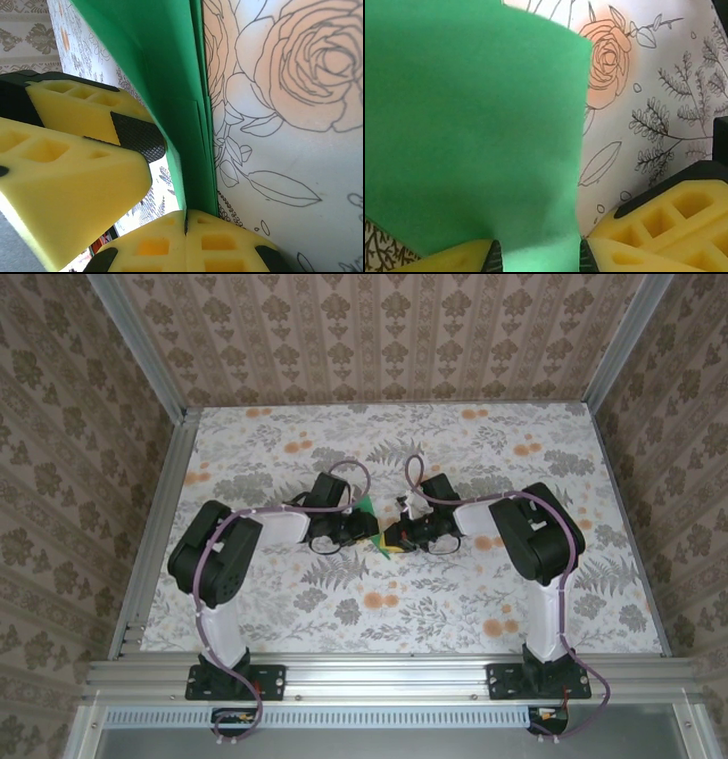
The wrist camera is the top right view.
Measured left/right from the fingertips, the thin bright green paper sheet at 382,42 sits 3 cm to the left.
